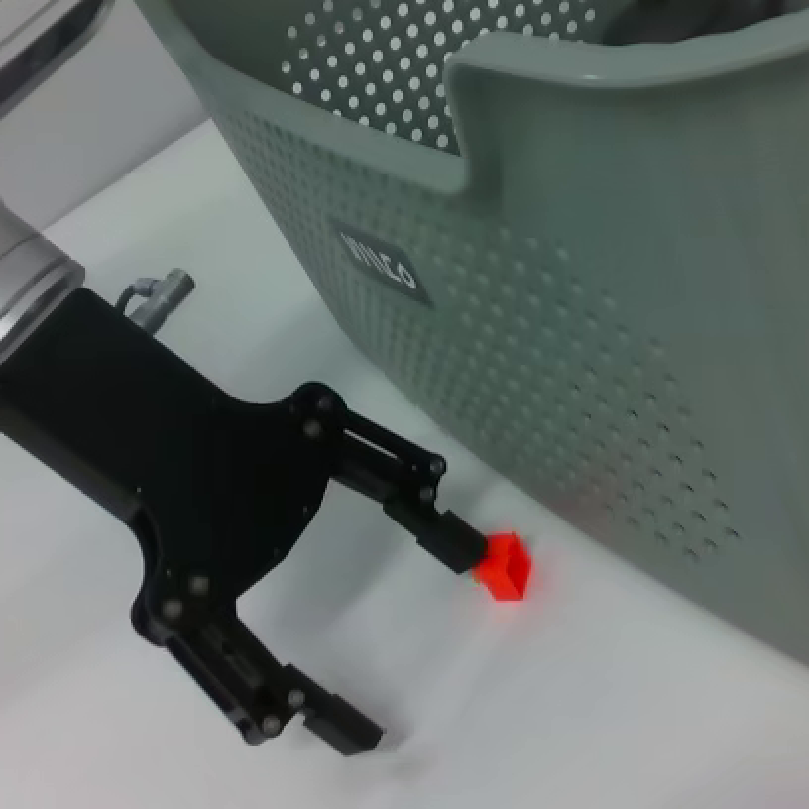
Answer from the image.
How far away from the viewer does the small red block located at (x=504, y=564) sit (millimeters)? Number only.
375
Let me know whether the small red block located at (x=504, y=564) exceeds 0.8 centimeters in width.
yes
